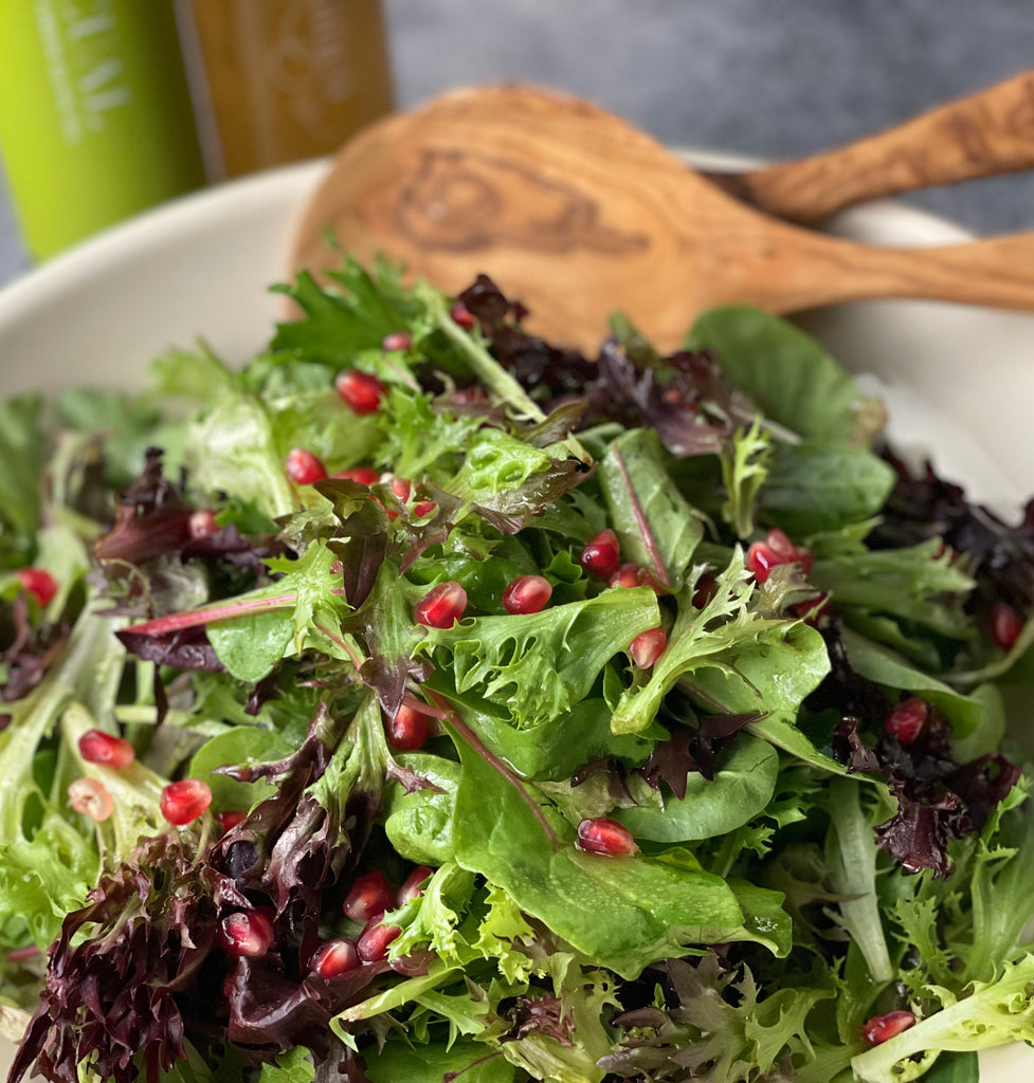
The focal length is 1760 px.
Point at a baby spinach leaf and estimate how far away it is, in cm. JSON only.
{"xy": [585, 882], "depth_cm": 26.3}
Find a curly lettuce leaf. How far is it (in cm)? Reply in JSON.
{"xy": [541, 652], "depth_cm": 26.3}
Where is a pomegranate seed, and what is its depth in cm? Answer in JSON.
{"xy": [605, 839], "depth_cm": 26.5}
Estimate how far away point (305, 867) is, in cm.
26.6
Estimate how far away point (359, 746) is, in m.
0.276
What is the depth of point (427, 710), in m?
0.267
